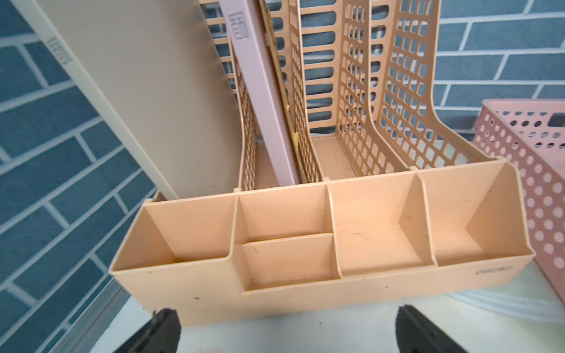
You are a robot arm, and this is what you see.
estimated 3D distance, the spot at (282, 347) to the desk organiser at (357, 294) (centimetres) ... 7.5
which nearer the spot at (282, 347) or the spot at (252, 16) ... spot at (252, 16)
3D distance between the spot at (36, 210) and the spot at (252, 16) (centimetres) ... 27.3
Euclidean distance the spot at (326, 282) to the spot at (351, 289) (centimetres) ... 2.4
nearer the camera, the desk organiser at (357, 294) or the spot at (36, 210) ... desk organiser at (357, 294)
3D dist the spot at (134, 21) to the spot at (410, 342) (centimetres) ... 26.4
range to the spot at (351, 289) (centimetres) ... 18.4
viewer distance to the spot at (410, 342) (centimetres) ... 8.2
